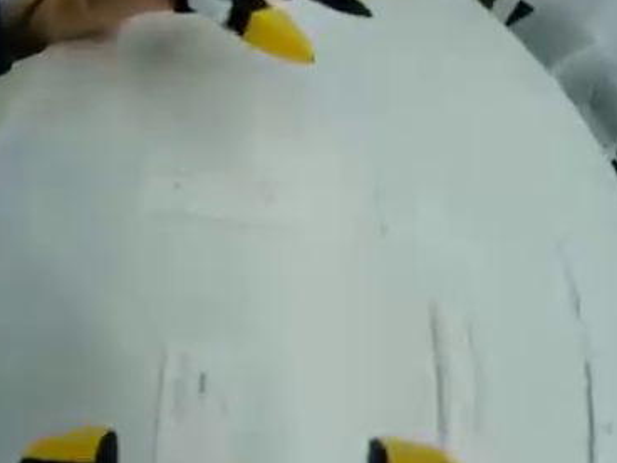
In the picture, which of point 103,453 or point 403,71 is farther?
point 403,71

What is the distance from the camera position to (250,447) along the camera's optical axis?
14.4 cm

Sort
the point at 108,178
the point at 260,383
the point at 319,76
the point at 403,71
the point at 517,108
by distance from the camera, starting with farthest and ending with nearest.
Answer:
the point at 517,108 > the point at 403,71 > the point at 319,76 > the point at 108,178 > the point at 260,383

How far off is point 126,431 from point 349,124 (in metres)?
0.262

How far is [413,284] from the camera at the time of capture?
219 mm

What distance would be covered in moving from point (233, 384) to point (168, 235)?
8.9 centimetres

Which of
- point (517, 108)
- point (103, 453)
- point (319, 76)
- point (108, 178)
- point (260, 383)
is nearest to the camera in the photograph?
point (103, 453)

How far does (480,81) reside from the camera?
44.5 cm

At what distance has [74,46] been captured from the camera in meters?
0.251

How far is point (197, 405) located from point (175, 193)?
0.398 ft

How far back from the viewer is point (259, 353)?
0.168 meters

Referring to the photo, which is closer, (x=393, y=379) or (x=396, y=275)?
(x=393, y=379)

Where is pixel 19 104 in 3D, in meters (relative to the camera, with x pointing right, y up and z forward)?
(-0.222, 0.113, 0.199)

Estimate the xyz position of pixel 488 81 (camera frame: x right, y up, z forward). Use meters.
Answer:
(0.287, 0.233, 0.460)

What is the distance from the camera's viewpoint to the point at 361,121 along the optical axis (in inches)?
11.26

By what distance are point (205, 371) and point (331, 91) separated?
249 mm

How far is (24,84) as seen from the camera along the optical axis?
211 mm

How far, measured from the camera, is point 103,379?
0.136 m

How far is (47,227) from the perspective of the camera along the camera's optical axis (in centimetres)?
16.2

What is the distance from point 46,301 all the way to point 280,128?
0.636 feet

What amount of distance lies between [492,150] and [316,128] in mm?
213

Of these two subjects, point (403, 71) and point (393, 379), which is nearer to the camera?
point (393, 379)

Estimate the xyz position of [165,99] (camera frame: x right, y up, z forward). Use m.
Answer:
(-0.103, 0.102, 0.237)
